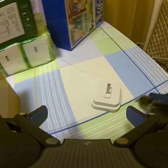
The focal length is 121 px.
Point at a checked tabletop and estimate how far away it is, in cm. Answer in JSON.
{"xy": [122, 65], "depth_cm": 35.1}
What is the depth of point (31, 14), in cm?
24.7
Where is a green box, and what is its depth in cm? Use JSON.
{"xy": [0, 23], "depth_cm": 21.9}
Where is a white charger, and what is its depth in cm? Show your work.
Position in the image: (107, 101)
Endpoints: (104, 110), (110, 83)
Apparent size = sqrt((110 - 104)**2 + (110 - 83)**2) = 28 px
Real size ~ 6.0 cm
Distance from the camera = focal length * real size / apparent size = 121 * 6.0 / 28 = 25.9 cm
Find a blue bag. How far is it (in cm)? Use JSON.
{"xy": [74, 13], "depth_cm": 33.4}
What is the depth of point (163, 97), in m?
0.203
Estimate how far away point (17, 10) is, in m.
0.222
